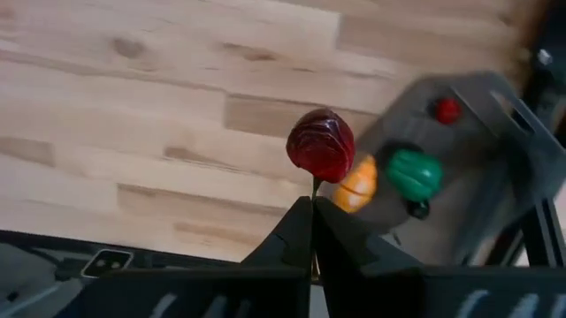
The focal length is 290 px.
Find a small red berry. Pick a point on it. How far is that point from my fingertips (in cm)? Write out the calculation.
Where the fingertips would meet: pixel (316, 208), depth: about 10.9 cm
Small red berry: pixel (447, 109), depth: about 28.3 cm
Forward = object depth - fingertip depth = 28.3 - 10.9 = 17.4 cm
Right of the fingertips: about 14.6 cm
Down from the fingertips: about -6.7 cm
Total distance = sqrt(forward^2 + right^2 + down^2) = sqrt(17.4^2 + 14.6^2 + (-6.7)^2) = 23.7 cm
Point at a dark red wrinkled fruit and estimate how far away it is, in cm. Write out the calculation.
Location: (321, 148)
Edge pixels: (294, 127), (352, 161)
Span in the image = sqrt((352 - 294)^2 + (161 - 127)^2) = 67 px
Actual span: about 2.6 cm
Distance from the camera = focal length * actual span / span in the image = 290 * 2.6 / 67 = 11.3 cm
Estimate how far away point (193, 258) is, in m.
0.380
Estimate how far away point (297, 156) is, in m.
0.110
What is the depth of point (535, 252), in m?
0.256
